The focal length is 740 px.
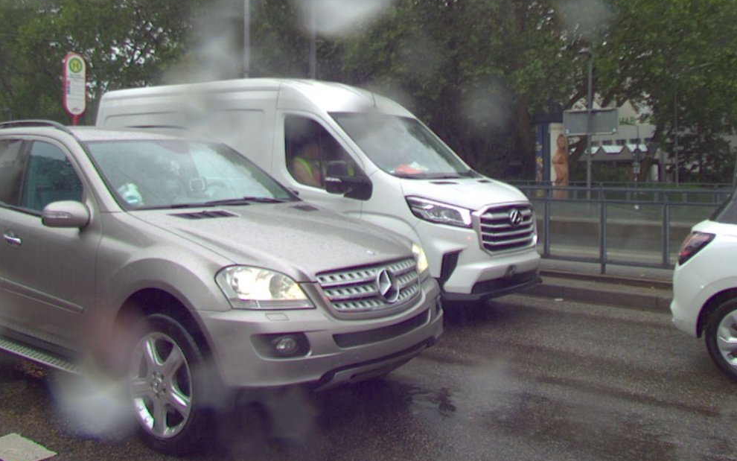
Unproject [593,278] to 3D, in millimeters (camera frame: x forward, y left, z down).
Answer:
(8850, -2581, 510)

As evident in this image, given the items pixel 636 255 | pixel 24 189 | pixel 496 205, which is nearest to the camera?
pixel 24 189

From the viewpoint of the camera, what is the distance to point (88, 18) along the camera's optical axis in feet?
138

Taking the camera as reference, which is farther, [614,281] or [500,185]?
[614,281]

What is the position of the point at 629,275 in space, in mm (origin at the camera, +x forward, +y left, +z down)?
(8753, -2959, 474)

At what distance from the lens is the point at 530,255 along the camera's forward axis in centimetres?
717

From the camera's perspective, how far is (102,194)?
4.26m

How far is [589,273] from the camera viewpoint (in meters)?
9.06

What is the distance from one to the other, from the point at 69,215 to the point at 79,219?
0.20ft

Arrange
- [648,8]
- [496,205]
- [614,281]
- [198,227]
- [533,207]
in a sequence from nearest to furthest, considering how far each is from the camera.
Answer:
[198,227]
[496,205]
[533,207]
[614,281]
[648,8]

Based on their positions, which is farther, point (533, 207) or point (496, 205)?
point (533, 207)

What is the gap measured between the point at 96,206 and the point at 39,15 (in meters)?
60.3

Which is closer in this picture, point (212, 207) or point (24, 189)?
point (212, 207)

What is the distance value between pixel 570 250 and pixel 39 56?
5546 centimetres

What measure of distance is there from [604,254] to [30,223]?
23.3 ft

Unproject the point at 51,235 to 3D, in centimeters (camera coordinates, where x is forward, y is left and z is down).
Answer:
(435, 189, 3)

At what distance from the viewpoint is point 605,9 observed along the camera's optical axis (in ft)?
103

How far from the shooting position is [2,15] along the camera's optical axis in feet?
161

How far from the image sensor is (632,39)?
31027 millimetres

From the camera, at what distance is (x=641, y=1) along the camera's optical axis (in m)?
29.5

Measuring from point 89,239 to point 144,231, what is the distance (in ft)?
1.84

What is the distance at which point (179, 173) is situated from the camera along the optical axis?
16.7ft

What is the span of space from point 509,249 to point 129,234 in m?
3.98
